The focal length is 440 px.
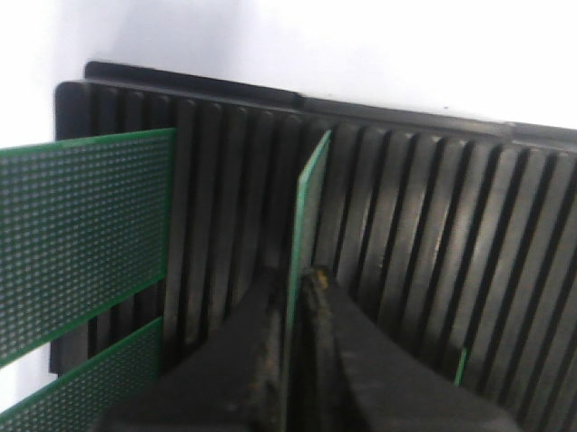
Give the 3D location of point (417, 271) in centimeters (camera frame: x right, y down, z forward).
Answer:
(4.8, 2.1, 16.7)

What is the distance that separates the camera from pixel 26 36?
0.192 meters

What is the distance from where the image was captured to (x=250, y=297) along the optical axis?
98 mm

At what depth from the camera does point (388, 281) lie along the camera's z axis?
170 mm

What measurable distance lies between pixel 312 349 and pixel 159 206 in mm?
101

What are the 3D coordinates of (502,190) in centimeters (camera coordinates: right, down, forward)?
(7.4, -0.9, 15.5)

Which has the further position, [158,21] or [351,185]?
[158,21]

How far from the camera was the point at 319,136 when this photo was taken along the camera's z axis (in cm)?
15.7

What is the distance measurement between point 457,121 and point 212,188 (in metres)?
0.101

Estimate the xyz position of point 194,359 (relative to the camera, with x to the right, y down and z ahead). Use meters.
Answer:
(-0.014, 0.022, 0.070)

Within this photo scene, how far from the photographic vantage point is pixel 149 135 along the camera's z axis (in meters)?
0.150

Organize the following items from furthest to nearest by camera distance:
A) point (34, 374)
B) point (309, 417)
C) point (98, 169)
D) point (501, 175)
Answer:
point (34, 374)
point (501, 175)
point (98, 169)
point (309, 417)

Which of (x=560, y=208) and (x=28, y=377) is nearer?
(x=560, y=208)

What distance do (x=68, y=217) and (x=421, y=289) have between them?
123mm

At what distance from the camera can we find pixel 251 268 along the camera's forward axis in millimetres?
174

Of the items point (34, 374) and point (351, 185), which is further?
point (34, 374)

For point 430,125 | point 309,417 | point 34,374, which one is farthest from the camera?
point 34,374

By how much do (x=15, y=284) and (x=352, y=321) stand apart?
3.59 inches

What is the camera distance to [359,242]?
16.7cm

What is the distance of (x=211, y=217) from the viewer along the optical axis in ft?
0.556

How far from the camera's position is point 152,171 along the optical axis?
156 mm

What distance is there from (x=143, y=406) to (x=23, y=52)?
0.644 ft

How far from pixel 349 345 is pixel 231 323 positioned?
0.024m
